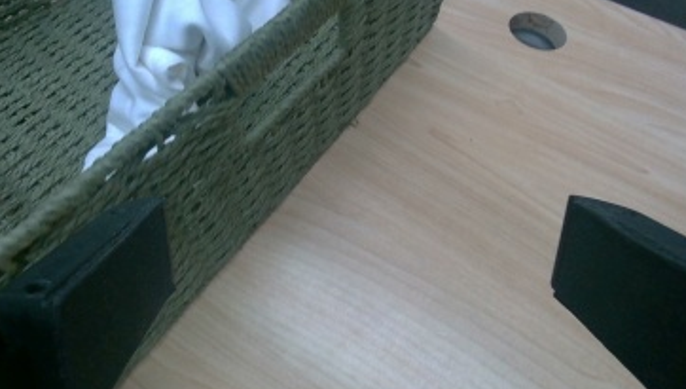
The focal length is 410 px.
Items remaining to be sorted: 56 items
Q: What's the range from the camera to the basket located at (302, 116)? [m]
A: ~0.219 m.
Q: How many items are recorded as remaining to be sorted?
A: There are 56 items remaining to be sorted.
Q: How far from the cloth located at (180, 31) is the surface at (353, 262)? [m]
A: ~0.162 m.
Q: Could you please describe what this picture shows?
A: The picture shows a green woven basket holding white fabric on a light wood-grain surface with a round hole, with two dark gripper fingers visible at the left and right edges.
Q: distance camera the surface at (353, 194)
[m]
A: ~0.263 m.
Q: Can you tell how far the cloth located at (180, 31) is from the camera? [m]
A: ~0.219 m.
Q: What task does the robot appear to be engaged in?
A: Possibly handling cloth in a basket
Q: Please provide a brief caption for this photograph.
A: Woven basket on a wooden table
